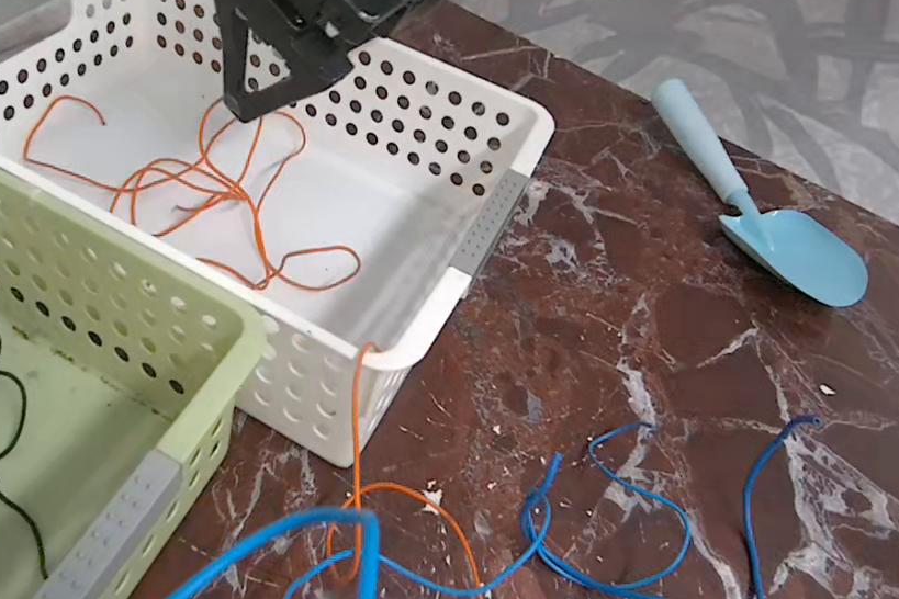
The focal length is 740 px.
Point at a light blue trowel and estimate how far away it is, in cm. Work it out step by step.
Location: (796, 260)
Edge pixels: (658, 115), (853, 304)
Size in pixels = sqrt((853 - 658)^2 + (304 - 115)^2) = 272 px
Actual size: about 18.2 cm
Distance from the camera = focal length * actual size / size in pixels = 740 * 18.2 / 272 = 49.5 cm
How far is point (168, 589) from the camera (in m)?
0.285
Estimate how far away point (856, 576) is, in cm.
33.3
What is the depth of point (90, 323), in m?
0.325
